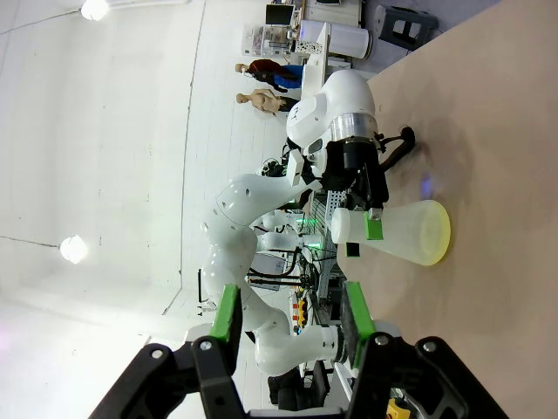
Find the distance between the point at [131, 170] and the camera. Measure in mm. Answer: 4177 millimeters
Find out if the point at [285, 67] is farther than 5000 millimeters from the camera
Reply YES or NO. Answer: NO
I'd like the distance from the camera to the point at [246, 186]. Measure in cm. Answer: 62.2 centimeters
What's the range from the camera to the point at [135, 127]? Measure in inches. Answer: 159.6 inches
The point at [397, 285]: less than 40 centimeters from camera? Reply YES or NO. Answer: NO
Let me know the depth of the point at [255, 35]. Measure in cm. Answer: 397.6 centimeters
